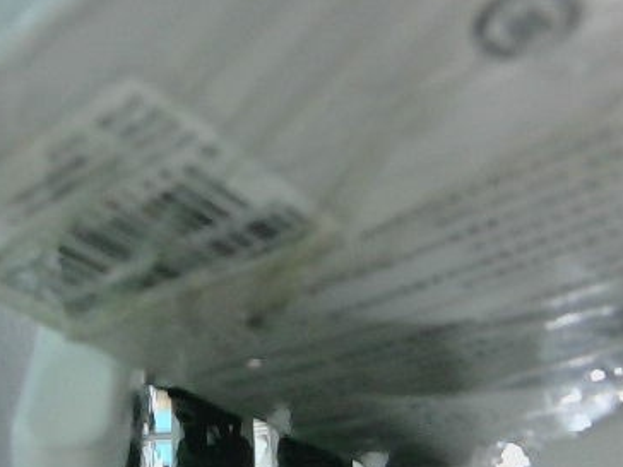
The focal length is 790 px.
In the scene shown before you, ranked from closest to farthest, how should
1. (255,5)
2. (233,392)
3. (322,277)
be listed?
(255,5) < (322,277) < (233,392)

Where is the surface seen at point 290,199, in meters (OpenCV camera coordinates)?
(-0.002, -0.003, 0.076)

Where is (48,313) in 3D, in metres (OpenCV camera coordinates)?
(-0.031, 0.010, 0.092)

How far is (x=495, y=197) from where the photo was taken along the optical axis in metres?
0.075

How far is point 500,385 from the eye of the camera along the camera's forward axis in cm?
10.1

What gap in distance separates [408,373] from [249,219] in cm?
3.4

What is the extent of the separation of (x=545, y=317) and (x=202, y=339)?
4.0 centimetres

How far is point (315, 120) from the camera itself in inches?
2.71

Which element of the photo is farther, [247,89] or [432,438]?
[432,438]

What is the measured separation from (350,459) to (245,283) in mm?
57

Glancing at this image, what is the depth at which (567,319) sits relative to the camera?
0.292ft

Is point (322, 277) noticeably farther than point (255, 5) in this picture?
Yes

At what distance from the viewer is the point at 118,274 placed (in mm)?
86

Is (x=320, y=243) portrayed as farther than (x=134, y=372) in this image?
No

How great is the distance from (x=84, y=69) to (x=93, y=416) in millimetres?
61

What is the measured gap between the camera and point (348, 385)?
104 millimetres

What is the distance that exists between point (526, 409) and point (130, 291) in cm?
5.3

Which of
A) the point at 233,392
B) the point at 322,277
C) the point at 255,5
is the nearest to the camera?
the point at 255,5

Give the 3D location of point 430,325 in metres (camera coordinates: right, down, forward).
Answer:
(0.013, 0.011, 0.092)

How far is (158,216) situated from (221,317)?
19mm

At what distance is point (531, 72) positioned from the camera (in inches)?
2.56

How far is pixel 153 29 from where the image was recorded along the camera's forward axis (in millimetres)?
63

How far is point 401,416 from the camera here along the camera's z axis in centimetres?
11.0
